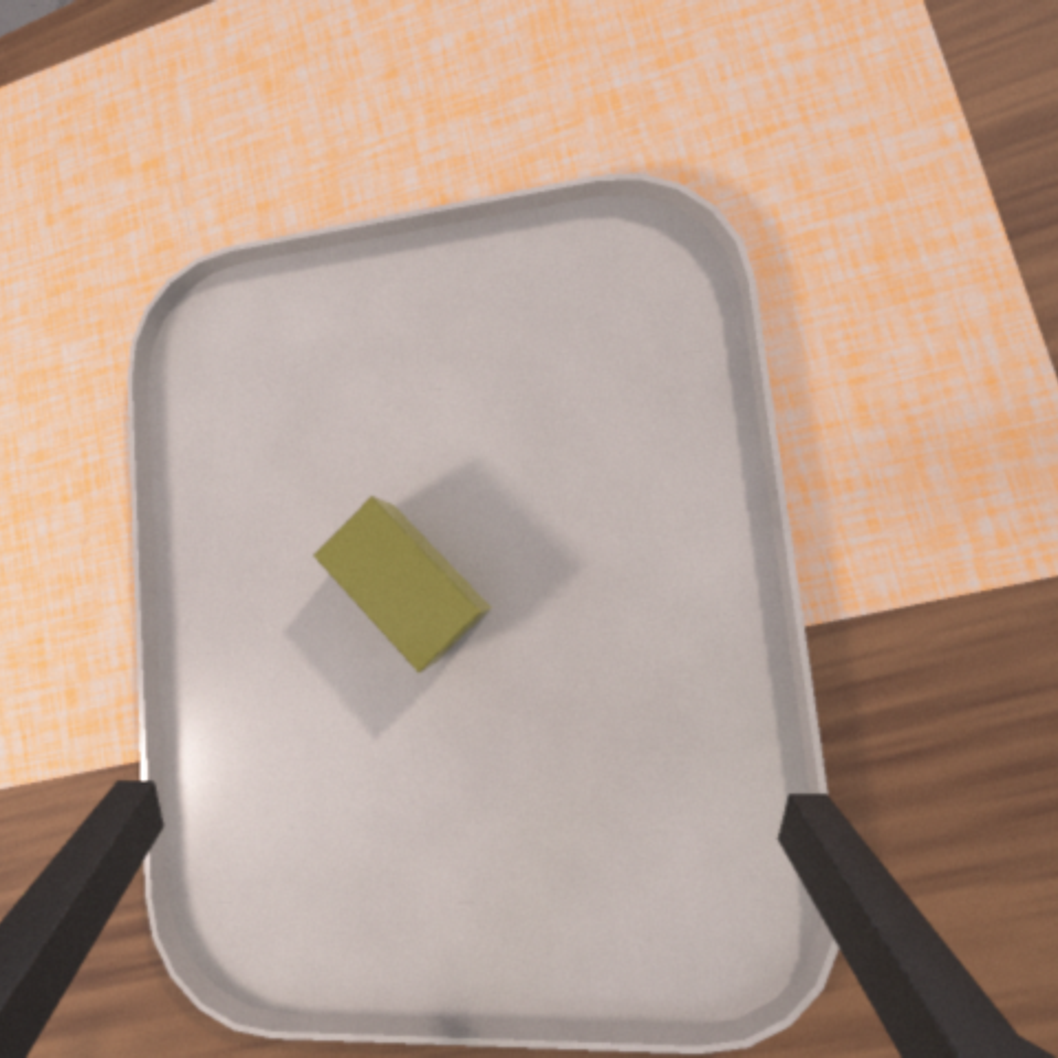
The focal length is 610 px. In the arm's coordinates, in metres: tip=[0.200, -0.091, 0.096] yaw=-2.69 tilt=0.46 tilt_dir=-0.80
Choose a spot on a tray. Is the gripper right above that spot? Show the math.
Tray: pixel (556, 726)
Spot straight below the gripper: (518, 693)
Error right in the image: about 0.012 m
Error up in the image: about -0.009 m
Image right, in the arm's axes = (cos(yaw), sin(yaw)) = (cos(-2.69), sin(-2.69)) = (-0.900, -0.436)
Image up, in the arm's axes = (-sin(yaw), cos(yaw)) = (0.436, -0.900)
Move = error right * image right + error up * image up = 0.012 * (-0.900, -0.436) + (-0.009) * (0.436, -0.900) = (-0.015, 0.003) m
New position = tip + move = (0.200, -0.091) + (-0.015, 0.003) = (0.185, -0.088) m
Length of the move = sqrt((-0.015)^2 + 0.003^2) = 0.015 m
Lined up (within 0.02 m)? 0.015 < 0.02, so yes
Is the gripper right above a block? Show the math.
Block: pixel (402, 583)
Spot straight below the gripper: (518, 693)
Error right in the image: about -0.033 m
Error up in the image: about 0.036 m
Image right, in the arm's axes = (cos(yaw), sin(yaw)) = (cos(-2.69), sin(-2.69)) = (-0.900, -0.436)
Image up, in the arm's axes = (-sin(yaw), cos(yaw)) = (0.436, -0.900)
Move = error right * image right + error up * image up = -0.033 * (-0.900, -0.436) + 0.036 * (0.436, -0.900) = (0.045, -0.018) m
New position = tip + move = (0.200, -0.091) + (0.045, -0.018) = (0.245, -0.109) m
Length of the move = sqrt(0.045^2 + (-0.018)^2) = 0.048 m
Lined up (within 0.02 m)? 0.048 >= 0.02, so no
